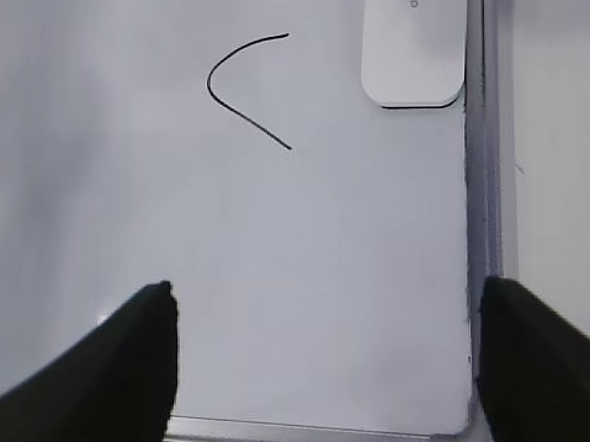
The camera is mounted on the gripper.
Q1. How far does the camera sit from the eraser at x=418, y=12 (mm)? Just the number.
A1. 359

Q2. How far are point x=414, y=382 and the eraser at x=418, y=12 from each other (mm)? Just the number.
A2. 221

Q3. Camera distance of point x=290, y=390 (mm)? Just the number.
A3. 376

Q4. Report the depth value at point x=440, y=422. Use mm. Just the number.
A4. 344

